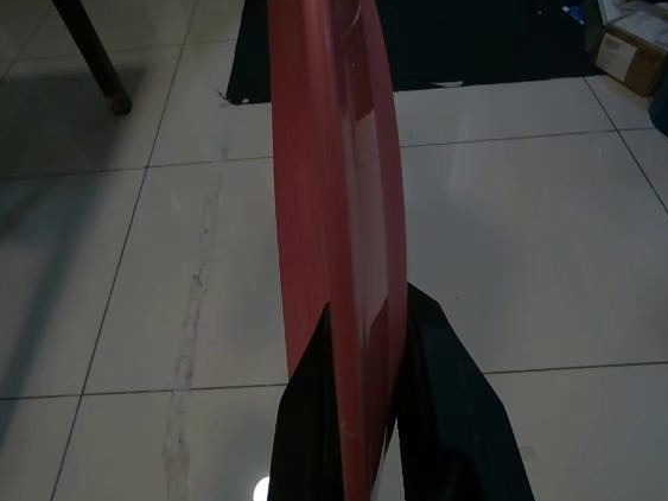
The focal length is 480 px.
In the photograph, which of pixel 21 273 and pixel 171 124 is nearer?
pixel 21 273

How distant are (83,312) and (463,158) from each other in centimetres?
86.1

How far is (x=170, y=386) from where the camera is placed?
840mm

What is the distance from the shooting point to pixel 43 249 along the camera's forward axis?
3.394 feet

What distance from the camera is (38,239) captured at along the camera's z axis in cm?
105.1

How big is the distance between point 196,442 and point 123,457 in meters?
0.12

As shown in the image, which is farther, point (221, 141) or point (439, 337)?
point (221, 141)

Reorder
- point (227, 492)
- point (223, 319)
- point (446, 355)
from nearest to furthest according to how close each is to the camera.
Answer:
point (446, 355) → point (227, 492) → point (223, 319)

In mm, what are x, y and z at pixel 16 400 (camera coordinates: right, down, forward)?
(-561, 265, 850)

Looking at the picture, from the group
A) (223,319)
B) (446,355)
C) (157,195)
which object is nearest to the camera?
(446,355)

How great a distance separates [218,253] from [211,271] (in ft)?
0.14

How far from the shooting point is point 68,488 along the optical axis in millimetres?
759

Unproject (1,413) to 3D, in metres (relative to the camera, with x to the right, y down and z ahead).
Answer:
(-0.577, 0.283, 0.837)

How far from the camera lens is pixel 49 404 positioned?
840 millimetres

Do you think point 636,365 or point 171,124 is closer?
point 636,365

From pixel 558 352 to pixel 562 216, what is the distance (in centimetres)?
29.3

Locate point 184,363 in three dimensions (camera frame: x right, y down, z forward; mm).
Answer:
(-266, 202, 863)

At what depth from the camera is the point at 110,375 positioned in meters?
0.86

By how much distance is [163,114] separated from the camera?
4.208 feet

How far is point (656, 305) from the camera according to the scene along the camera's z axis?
0.86m

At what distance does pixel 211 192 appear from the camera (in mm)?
1096

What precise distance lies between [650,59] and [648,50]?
0.02 metres

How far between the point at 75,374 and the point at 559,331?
0.86m
